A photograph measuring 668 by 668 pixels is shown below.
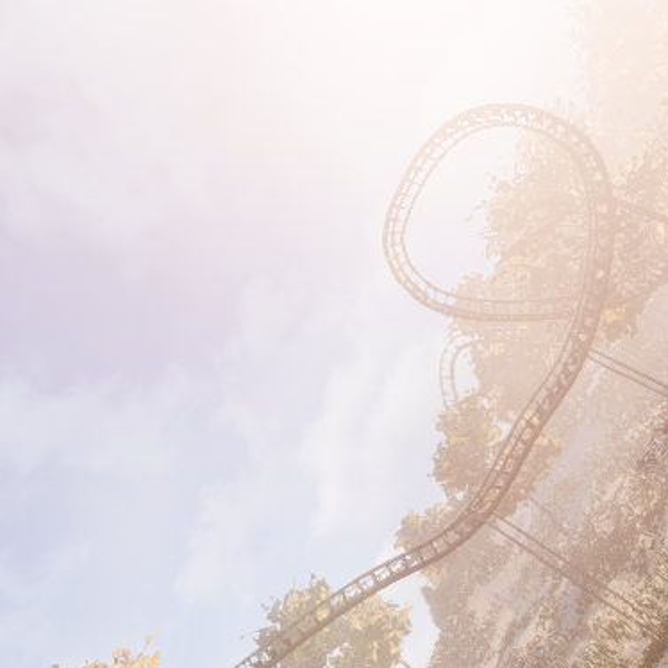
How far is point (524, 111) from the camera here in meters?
31.6

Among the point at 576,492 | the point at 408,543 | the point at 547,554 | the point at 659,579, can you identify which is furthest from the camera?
the point at 408,543

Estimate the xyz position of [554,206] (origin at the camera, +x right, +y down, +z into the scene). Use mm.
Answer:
(16112, -9045, 40917)

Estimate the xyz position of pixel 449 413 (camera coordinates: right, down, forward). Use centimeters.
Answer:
(1062, 735, 5052)

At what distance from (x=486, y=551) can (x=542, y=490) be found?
11.9 meters

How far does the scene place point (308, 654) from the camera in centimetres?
5336

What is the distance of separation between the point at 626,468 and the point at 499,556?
2548 centimetres

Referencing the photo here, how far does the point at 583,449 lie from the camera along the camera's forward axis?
210 ft

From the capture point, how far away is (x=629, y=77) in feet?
219

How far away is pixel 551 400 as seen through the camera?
29143 mm

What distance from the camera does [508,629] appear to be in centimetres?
5070

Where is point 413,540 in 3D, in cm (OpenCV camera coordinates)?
(1056, 2684, 7151)

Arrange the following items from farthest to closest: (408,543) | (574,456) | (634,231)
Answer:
(408,543) → (574,456) → (634,231)

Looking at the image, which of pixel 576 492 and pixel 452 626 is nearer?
pixel 576 492

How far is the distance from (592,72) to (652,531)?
53.3 metres

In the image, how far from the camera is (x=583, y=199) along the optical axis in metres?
40.4

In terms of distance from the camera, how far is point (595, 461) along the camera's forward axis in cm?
5632

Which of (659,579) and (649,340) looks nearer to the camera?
(659,579)

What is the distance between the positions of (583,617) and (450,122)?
3214 cm

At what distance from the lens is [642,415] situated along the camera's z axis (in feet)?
169

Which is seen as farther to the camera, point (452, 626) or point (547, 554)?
point (452, 626)

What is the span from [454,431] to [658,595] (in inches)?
931

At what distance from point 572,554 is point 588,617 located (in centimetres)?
1057
